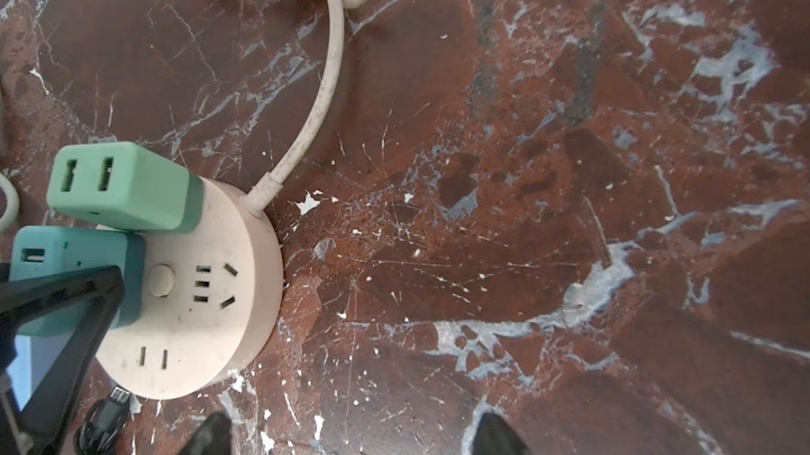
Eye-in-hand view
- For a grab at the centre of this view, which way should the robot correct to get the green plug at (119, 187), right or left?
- left
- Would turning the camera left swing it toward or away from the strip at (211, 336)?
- toward
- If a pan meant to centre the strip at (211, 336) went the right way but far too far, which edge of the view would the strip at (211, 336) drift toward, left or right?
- right
